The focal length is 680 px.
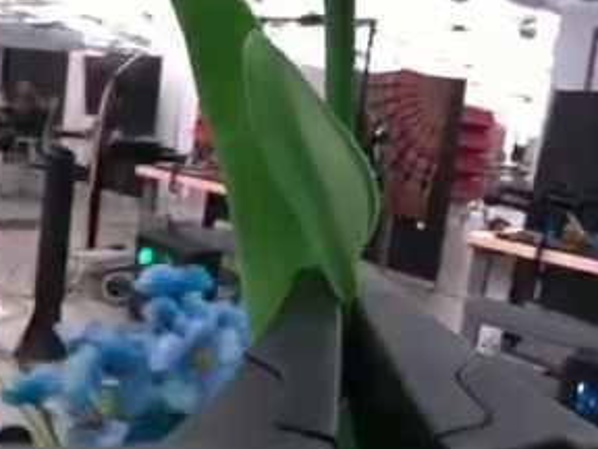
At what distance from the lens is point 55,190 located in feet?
9.86

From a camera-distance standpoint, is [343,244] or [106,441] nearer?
[343,244]

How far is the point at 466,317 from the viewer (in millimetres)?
3128

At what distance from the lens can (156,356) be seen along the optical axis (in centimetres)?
26.8

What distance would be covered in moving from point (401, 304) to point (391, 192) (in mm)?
4941

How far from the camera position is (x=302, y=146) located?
0.312ft

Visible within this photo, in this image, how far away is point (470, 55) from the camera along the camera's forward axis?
5055 millimetres

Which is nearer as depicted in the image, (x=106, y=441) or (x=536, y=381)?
(x=106, y=441)

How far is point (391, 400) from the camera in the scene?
0.07 m

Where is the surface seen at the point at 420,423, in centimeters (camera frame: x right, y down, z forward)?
(1.1, 1.8, 6.4)

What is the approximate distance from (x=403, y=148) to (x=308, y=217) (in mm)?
4936

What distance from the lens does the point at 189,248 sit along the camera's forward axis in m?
3.53

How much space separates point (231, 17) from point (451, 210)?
500.9 cm

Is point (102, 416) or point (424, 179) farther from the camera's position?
point (424, 179)

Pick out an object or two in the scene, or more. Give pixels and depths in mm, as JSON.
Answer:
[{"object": "leaf", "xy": [268, 146], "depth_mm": 96}]

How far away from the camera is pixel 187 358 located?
0.27 meters

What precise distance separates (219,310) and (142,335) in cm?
3.3

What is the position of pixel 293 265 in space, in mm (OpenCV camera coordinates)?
(-1, 6, 102)
